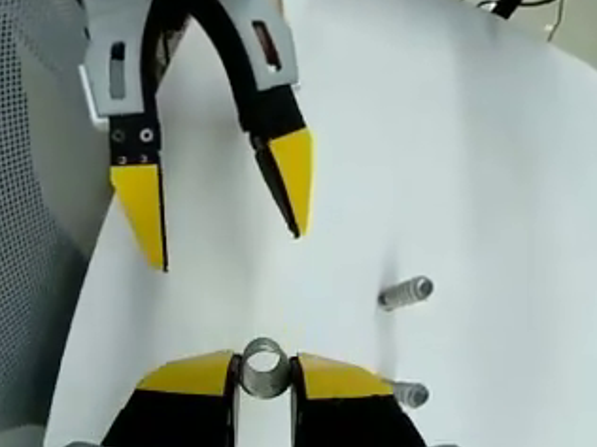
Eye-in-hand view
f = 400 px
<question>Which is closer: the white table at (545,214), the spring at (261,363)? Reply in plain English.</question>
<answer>Of the two, the white table at (545,214) and the spring at (261,363), the one nearest the camera is the spring.</answer>
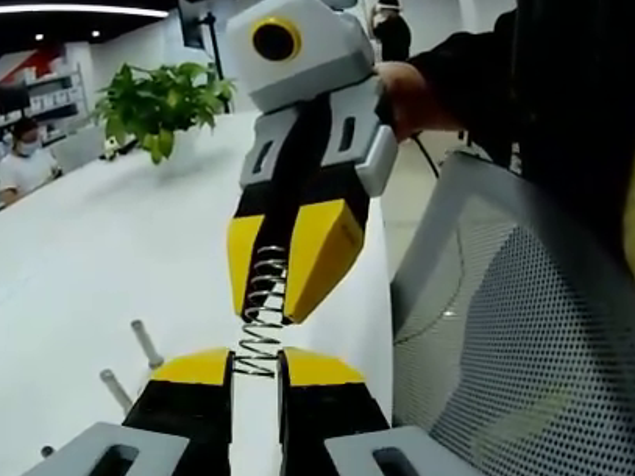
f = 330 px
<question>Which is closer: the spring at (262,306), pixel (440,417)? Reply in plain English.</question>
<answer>Of the two, the spring at (262,306) and pixel (440,417), the one nearest the camera is the spring at (262,306).</answer>
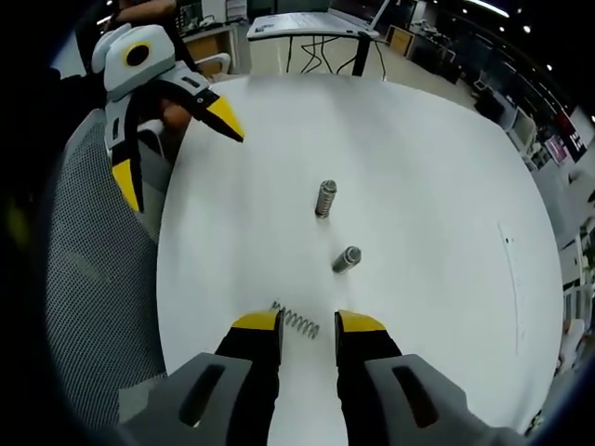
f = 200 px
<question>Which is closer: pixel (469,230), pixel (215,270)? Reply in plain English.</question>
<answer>Of the two, pixel (469,230) and pixel (215,270), the one nearest the camera is pixel (215,270).</answer>
